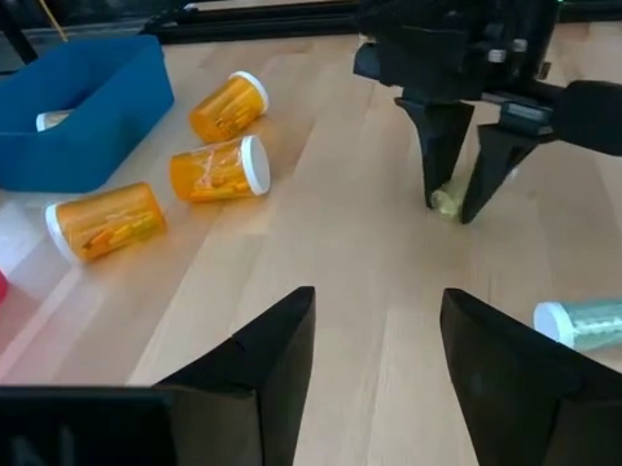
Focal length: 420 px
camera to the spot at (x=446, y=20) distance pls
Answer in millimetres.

about 221 mm

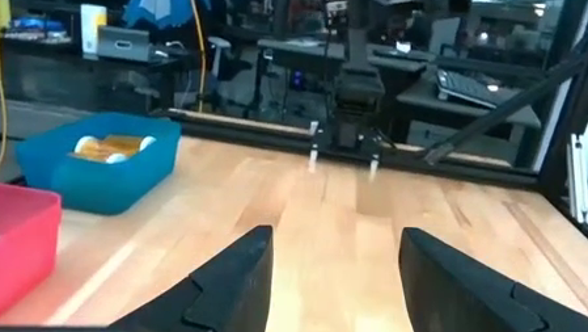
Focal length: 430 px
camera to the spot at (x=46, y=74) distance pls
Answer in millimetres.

about 3232 mm

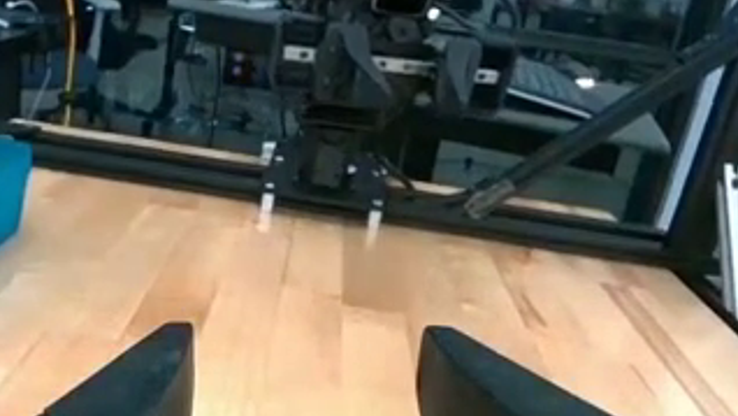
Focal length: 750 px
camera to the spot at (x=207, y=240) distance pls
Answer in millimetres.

about 664 mm

